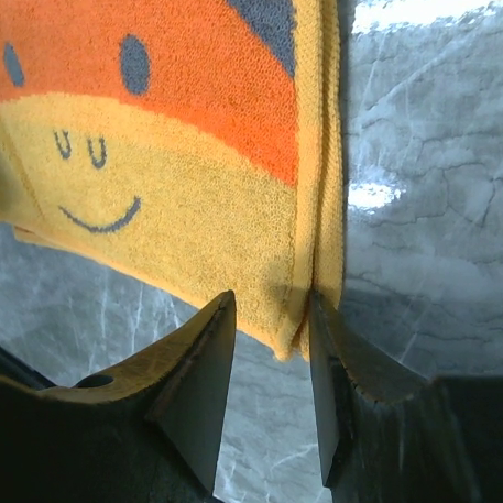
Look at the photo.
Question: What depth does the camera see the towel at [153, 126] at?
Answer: 16.3 centimeters

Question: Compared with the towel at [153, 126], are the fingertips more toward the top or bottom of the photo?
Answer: bottom

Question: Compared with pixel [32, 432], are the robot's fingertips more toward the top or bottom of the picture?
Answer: top

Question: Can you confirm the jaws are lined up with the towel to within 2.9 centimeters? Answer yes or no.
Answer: no

